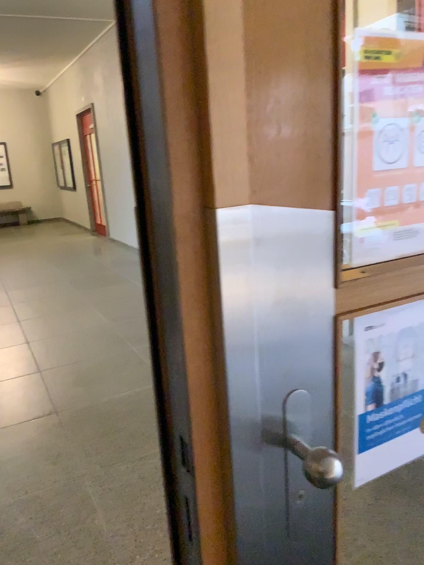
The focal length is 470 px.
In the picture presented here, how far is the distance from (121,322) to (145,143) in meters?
3.89

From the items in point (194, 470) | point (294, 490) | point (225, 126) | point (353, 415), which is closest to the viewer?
point (225, 126)

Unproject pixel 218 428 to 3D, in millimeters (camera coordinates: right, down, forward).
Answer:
(9, 186, 575)

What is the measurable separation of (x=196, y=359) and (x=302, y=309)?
157 millimetres

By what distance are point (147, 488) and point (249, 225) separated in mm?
1838

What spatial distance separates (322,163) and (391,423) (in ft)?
1.48

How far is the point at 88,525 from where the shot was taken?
6.10ft

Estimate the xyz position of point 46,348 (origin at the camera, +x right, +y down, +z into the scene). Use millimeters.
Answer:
(-1308, 576, 3738)

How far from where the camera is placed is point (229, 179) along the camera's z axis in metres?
0.53

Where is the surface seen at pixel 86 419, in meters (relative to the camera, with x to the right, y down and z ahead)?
(-0.70, 0.80, 2.64)

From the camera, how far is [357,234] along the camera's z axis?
0.66 meters

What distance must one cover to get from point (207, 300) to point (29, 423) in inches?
98.3

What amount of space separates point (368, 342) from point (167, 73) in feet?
1.55

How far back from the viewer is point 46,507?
1.98 metres

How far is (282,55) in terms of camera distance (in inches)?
20.6

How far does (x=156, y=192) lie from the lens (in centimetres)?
51

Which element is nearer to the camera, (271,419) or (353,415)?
(271,419)

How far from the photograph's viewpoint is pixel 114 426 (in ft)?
8.39

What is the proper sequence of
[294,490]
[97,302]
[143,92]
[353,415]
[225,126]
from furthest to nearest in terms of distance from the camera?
[97,302] > [353,415] > [294,490] > [225,126] > [143,92]

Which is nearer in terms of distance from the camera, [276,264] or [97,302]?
[276,264]

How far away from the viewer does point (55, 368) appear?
337 centimetres

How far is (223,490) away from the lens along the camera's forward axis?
1.98ft

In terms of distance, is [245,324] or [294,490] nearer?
[245,324]
